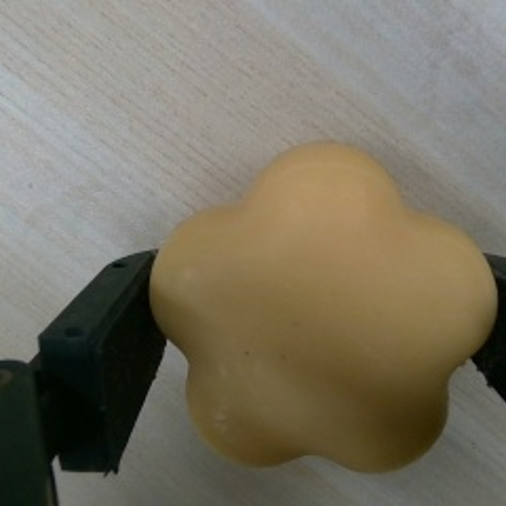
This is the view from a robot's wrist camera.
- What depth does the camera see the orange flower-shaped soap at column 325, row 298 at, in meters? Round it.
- 0.07 m
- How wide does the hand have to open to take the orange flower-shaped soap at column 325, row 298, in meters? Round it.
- 0.05 m
